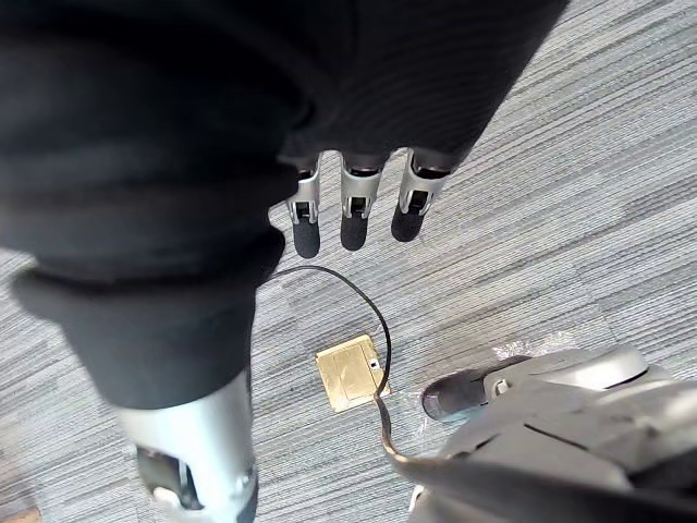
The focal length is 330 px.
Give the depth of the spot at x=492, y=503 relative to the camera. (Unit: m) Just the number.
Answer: 0.15
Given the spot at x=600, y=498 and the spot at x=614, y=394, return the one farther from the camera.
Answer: spot at x=614, y=394
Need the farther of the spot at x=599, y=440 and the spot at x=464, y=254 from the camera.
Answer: spot at x=464, y=254
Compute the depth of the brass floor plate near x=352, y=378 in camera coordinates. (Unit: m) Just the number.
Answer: 0.60
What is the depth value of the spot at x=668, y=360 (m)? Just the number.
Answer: 0.50
